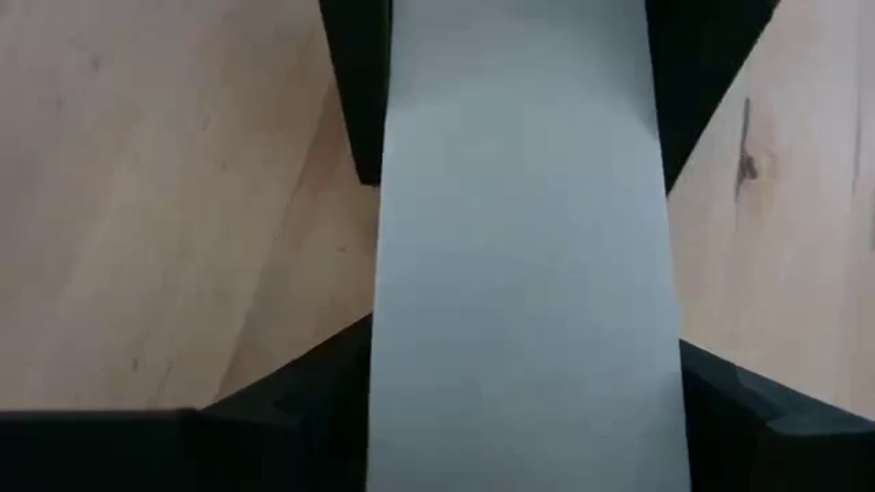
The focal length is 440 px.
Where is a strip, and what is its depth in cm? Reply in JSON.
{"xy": [520, 274], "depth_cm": 7.2}
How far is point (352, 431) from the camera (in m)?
0.076
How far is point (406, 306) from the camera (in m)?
0.071
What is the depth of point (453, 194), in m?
0.075
